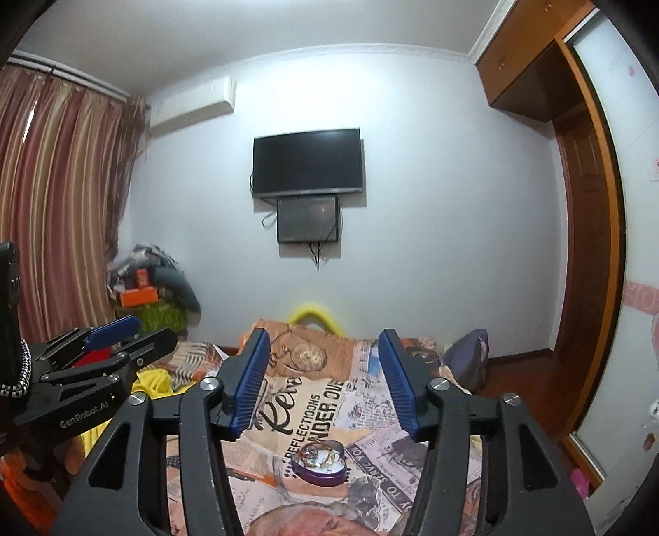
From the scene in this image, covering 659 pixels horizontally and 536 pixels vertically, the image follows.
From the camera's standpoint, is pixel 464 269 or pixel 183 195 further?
pixel 183 195

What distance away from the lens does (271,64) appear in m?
1.515

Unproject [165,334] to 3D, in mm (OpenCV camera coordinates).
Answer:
(-107, 42, 147)

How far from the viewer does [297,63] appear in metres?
1.492

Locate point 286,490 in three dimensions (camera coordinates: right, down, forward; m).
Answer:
(-0.058, 0.359, 0.302)

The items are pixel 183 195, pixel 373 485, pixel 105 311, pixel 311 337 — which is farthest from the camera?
pixel 183 195

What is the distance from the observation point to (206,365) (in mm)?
1082

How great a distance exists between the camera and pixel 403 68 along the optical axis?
1.393 metres

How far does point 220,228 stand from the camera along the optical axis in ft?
5.703

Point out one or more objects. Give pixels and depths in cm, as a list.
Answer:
- purple heart-shaped tin (321,478): 31.2 cm

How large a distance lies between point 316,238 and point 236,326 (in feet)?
2.956

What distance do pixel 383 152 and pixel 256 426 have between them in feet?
5.375

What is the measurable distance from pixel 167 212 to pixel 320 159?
1.323m

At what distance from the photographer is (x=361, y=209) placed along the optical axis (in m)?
1.589

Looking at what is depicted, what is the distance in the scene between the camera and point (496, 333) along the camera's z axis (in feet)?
5.126

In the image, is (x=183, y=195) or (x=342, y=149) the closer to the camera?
(x=342, y=149)

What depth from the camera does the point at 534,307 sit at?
148.4 centimetres

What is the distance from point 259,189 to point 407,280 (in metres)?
1.149
